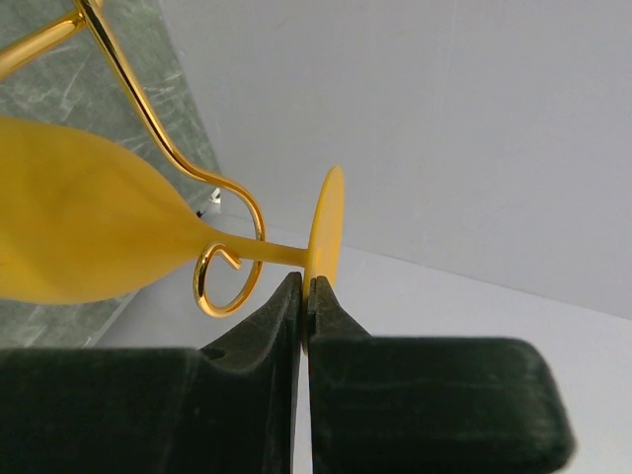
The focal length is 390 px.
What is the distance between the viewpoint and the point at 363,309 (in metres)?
0.460

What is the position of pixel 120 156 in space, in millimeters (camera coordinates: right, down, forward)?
(-89, -34, 169)

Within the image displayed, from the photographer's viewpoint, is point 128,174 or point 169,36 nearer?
point 128,174

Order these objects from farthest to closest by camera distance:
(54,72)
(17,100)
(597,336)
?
(597,336) > (54,72) > (17,100)

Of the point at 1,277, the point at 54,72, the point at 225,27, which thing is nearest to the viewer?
the point at 1,277

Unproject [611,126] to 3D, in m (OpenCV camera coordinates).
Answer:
(0.224, -0.083, 0.298)

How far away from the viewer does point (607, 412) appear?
359mm

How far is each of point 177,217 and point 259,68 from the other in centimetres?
27.7

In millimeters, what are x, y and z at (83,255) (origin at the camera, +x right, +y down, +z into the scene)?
(-99, 9, 158)

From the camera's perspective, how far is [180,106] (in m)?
0.452

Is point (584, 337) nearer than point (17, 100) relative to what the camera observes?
No

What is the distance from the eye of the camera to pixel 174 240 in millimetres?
173

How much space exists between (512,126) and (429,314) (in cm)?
22.1

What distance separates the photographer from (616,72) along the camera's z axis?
0.893 feet

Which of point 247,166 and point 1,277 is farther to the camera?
point 247,166

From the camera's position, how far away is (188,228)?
0.175m

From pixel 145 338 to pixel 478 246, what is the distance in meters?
0.404

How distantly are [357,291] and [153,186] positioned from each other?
33.8 centimetres

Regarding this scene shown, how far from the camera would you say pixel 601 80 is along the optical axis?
27.9cm

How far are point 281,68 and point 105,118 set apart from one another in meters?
0.177

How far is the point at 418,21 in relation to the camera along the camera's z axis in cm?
30.5

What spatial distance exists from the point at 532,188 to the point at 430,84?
0.138m

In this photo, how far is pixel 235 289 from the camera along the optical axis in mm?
496
